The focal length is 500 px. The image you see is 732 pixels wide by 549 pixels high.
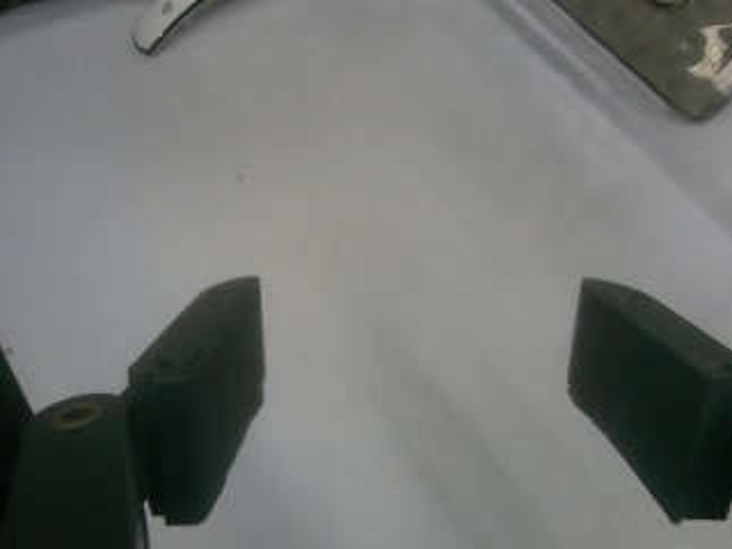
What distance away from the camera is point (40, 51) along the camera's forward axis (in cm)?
22.2

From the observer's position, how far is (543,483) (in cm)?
16.2

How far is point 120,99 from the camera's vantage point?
0.699 ft

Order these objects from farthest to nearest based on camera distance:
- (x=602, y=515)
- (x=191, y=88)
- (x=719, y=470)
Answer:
(x=191, y=88) → (x=602, y=515) → (x=719, y=470)

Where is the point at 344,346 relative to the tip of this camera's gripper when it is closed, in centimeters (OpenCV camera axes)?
(-1.8, 1.9, 6.6)

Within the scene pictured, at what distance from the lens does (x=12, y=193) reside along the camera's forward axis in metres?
0.20

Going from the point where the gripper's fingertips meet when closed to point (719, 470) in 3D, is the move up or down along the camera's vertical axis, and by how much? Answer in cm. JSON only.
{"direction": "down", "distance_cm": 2.0}

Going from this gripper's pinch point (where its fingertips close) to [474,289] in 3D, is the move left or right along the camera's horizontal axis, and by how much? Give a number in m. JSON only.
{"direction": "right", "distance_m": 0.030}

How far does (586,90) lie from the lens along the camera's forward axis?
0.21 m

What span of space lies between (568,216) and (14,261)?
21.4cm

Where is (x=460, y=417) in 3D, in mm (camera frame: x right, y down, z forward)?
(32, 49, 169)

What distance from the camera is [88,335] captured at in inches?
7.16

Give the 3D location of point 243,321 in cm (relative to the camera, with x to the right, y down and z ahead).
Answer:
(-2.1, 0.8, 8.7)

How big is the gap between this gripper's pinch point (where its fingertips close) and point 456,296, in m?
0.07

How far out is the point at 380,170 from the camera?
199 mm

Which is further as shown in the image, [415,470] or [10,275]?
[10,275]

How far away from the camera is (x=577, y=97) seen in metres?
0.21

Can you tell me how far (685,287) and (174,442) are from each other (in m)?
0.18

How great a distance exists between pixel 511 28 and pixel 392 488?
0.641ft

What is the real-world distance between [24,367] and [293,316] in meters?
0.10

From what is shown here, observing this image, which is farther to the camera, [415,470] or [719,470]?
[415,470]

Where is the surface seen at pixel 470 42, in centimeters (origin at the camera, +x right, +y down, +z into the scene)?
(4.6, -10.2, 21.6)

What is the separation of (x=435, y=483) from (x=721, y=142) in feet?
0.57

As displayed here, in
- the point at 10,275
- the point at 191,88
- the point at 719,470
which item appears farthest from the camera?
the point at 191,88

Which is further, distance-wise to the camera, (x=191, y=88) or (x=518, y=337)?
(x=191, y=88)

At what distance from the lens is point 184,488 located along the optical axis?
69 millimetres

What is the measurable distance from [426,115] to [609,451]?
143 mm
